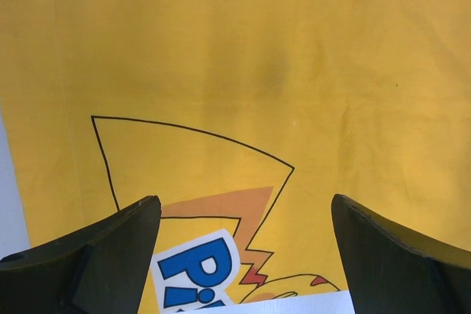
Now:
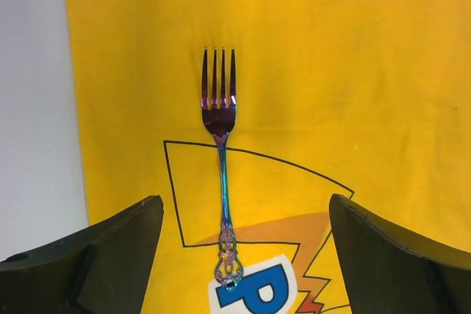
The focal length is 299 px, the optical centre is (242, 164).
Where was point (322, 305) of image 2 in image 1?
[266, 276]
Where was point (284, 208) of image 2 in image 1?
[223, 183]
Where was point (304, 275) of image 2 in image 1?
[247, 248]
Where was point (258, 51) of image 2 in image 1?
[188, 22]
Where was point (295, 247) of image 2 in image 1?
[236, 221]
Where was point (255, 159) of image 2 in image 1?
[190, 134]
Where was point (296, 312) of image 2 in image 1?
[240, 283]
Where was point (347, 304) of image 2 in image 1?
[291, 276]
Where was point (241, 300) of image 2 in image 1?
[184, 272]
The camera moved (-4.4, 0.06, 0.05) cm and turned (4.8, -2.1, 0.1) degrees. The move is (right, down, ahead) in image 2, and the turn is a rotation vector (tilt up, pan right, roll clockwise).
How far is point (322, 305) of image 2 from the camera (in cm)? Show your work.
Same point in image 1: (266, 276)
Lens distortion: small
Without the rotation = (266, 276) rotated by (-4.8, 2.1, -0.1) degrees = (278, 306)
Disparity in x = 278 - 322 = -44 px
Pixels from centre = 278 - 242 = 36 px
Depth = (focal length * move right - pixels from centre * move ahead) / disparity = (299 * (-4.4) - 36 * 0.05) / (-44) = (-1315.6 - 1.8) / (-44) = -1317.4 / (-44) = 29.9 cm
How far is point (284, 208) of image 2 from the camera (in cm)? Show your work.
Same point in image 1: (223, 183)
Lens distortion: small
Without the rotation = (223, 183) rotated by (-4.8, 2.1, -0.1) degrees = (234, 208)
Disparity in x = 234 - 284 = -50 px
Pixels from centre = 234 - 242 = -8 px
Depth = (focal length * move right - pixels from centre * move ahead) / disparity = (299 * (-4.4) - (-8) * 0.05) / (-50) = (-1315.6 - (-0.4)) / (-50) = -1315.2 / (-50) = 26.3 cm
